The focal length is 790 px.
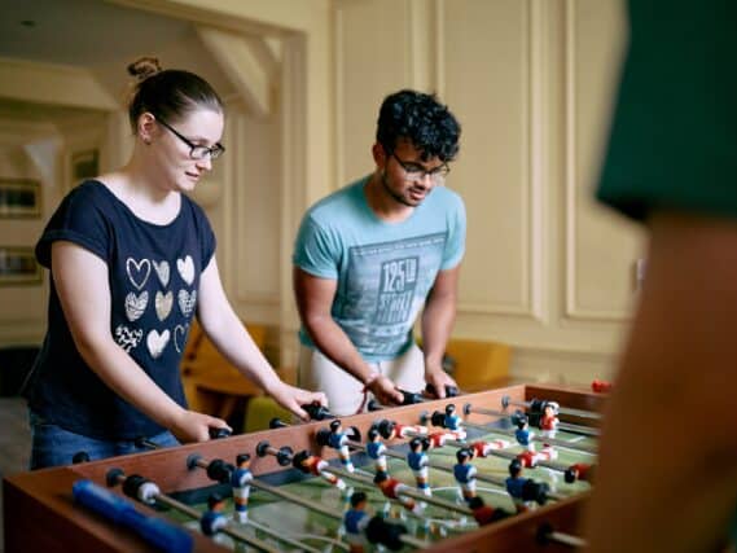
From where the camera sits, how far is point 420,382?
265 centimetres

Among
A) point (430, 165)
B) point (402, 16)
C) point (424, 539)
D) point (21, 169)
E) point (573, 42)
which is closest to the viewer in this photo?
point (424, 539)

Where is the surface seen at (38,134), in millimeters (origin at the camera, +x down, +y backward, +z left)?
(-1445, -8073, 3348)

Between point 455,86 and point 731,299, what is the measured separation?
154 inches

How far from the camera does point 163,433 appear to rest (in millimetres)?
1773

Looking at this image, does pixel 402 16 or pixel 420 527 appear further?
pixel 402 16

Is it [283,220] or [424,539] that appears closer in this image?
[424,539]

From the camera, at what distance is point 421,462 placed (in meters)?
1.39

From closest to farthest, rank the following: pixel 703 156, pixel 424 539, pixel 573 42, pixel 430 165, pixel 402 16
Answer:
pixel 703 156, pixel 424 539, pixel 430 165, pixel 573 42, pixel 402 16

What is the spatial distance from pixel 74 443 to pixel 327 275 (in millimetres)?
968

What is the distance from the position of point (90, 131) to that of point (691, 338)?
790 centimetres

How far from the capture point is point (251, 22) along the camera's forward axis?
4831 millimetres

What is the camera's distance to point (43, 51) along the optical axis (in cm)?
644

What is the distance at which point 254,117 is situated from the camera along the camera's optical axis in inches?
227

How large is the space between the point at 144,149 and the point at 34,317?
704cm

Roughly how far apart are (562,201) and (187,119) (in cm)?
244

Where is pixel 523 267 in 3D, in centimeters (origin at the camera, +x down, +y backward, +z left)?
(-5, -397, -78)

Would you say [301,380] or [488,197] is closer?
[301,380]

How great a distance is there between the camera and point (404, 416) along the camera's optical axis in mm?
1767

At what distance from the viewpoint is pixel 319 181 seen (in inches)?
201

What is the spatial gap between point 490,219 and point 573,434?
7.87 feet

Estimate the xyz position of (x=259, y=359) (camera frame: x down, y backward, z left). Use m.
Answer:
(0.20, -1.94, 0.27)

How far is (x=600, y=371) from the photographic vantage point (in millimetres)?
3631
